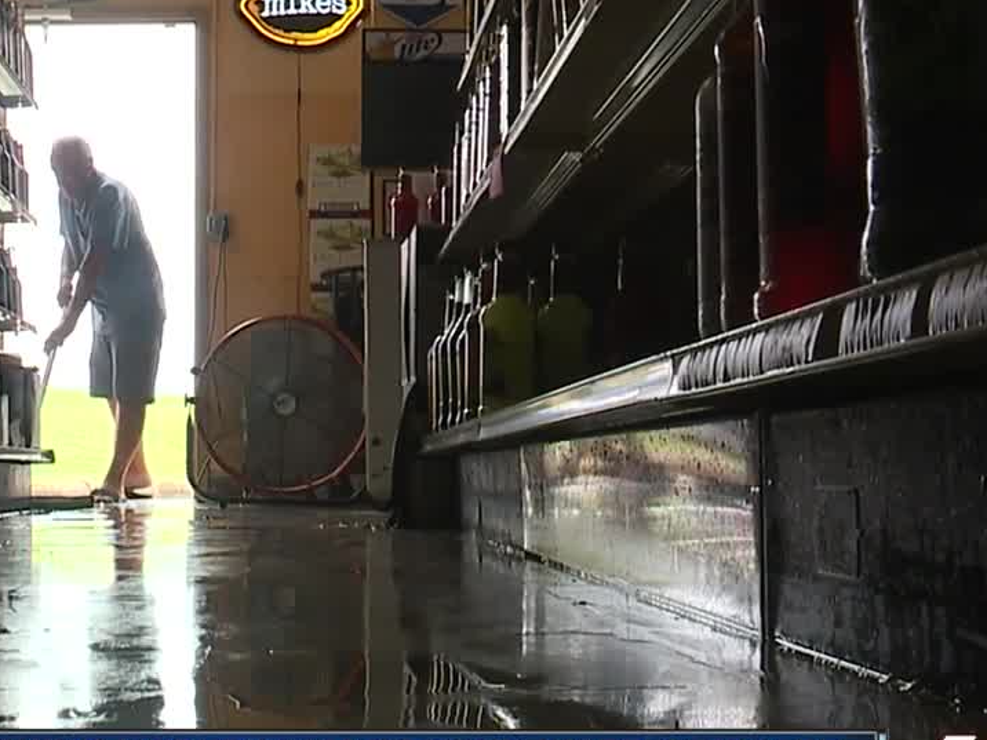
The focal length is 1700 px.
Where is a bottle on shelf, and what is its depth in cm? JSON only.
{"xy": [706, 210], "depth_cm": 206.8}
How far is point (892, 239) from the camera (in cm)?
162.6
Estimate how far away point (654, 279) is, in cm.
287.8
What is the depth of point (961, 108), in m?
1.614
